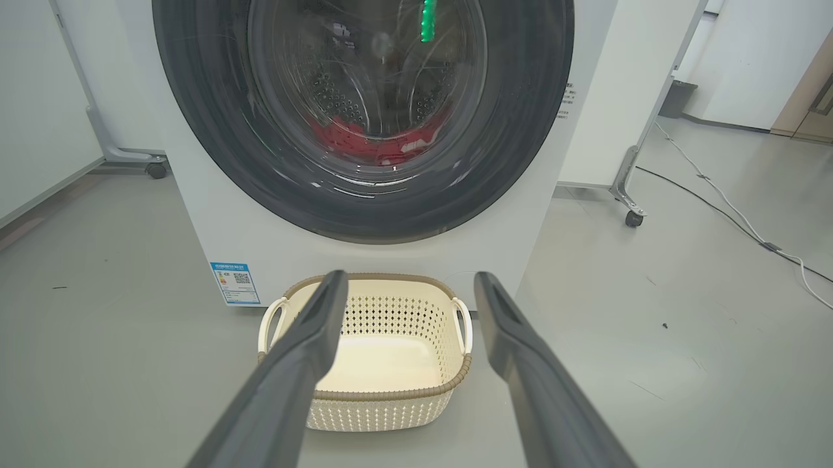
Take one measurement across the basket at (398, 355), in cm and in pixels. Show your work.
Physical size ≈ 23.6 cm
Opposite edges: (377, 430), (422, 277)
Size in the image = √((422 - 377)² + (430 - 277)²) = 159 px
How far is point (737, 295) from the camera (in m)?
0.81
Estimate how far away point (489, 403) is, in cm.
54.1
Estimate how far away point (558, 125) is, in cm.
42.9
